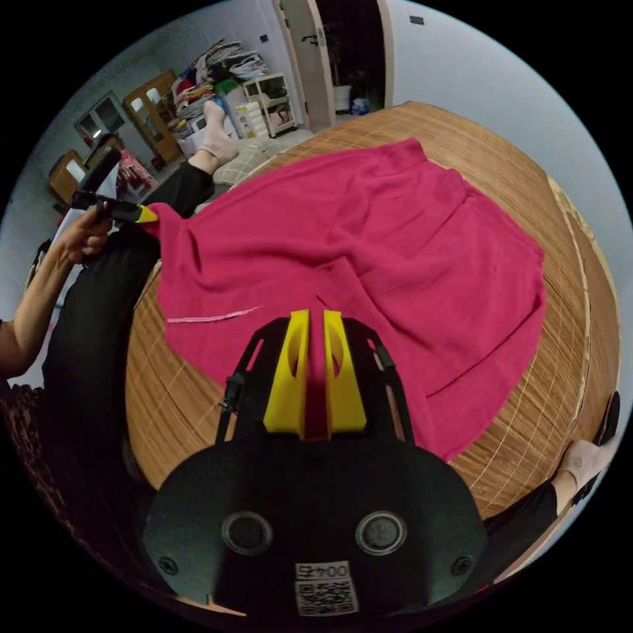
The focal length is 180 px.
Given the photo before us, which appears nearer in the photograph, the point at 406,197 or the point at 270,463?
the point at 270,463

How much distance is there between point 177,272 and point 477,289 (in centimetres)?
45.0

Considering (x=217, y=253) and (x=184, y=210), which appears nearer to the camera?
(x=217, y=253)

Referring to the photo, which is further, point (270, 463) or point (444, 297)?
point (444, 297)

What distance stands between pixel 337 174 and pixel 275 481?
39.9cm

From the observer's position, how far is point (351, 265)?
20.6 centimetres

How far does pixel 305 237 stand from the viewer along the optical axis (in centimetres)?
24.3

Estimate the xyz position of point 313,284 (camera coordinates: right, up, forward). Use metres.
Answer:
(-0.004, 0.044, 0.218)

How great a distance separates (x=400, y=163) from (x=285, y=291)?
35.7cm

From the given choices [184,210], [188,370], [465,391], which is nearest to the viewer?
[465,391]

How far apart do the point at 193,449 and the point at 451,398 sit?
337 mm

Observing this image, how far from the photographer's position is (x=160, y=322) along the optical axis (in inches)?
9.88

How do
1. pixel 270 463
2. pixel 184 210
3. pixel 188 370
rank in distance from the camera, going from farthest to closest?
pixel 184 210 > pixel 188 370 > pixel 270 463

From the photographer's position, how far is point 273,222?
0.263 metres

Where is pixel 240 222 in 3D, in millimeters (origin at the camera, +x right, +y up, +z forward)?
(-132, 170, 276)

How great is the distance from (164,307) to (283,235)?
0.228 m

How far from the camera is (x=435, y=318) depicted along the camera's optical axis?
0.585ft

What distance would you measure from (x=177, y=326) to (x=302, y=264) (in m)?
0.213

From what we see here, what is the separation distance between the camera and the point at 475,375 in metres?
0.158

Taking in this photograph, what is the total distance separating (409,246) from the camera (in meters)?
0.215

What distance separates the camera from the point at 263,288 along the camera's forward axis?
229mm

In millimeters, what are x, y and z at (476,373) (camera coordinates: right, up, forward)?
(182, -60, 158)

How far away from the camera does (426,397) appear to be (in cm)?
16.2
